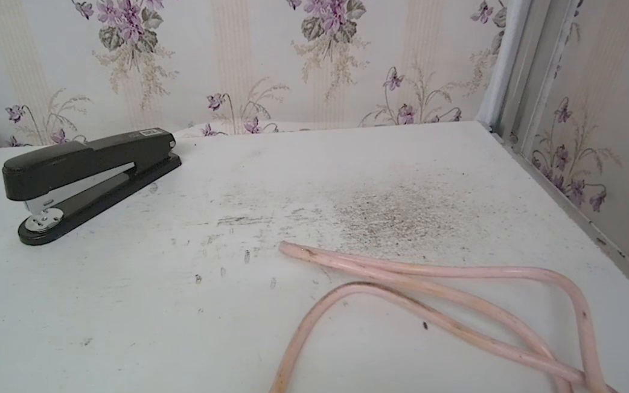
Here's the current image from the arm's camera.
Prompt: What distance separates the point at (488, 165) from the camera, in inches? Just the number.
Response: 16.3

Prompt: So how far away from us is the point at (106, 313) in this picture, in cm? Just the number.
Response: 25.7

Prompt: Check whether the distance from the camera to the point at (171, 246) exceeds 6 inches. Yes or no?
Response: Yes

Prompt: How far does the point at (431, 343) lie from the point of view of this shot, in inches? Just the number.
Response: 9.7

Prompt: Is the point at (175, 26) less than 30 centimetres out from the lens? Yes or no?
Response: No

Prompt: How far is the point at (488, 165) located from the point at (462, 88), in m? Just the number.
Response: 0.138

